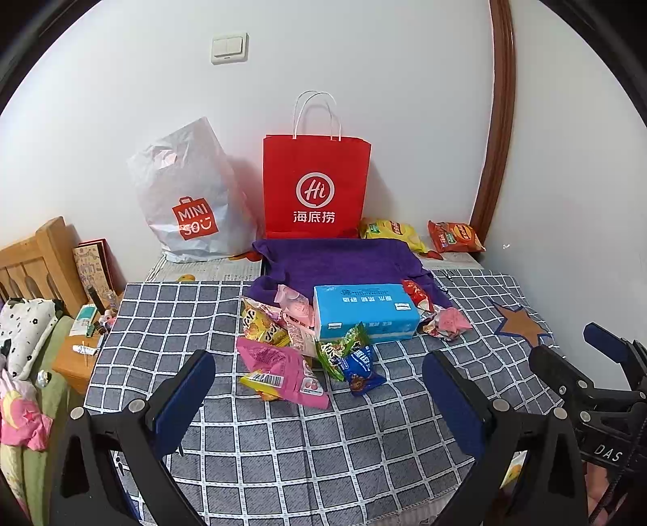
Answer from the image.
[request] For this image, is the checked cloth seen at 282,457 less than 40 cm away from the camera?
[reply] yes
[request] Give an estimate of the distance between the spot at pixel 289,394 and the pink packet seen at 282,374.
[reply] 2.5 cm
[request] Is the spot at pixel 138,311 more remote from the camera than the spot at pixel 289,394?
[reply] yes
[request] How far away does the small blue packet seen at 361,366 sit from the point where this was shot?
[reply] 30.1 cm
